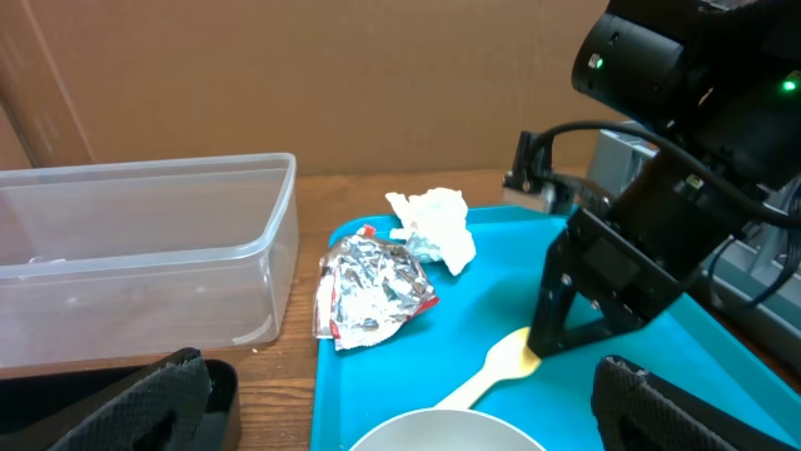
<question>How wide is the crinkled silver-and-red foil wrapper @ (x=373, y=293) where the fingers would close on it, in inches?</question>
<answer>3.7</answer>
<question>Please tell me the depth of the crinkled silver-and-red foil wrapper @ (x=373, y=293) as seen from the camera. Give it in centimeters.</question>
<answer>31.9</answer>
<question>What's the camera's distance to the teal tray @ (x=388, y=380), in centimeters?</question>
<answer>29.0</answer>
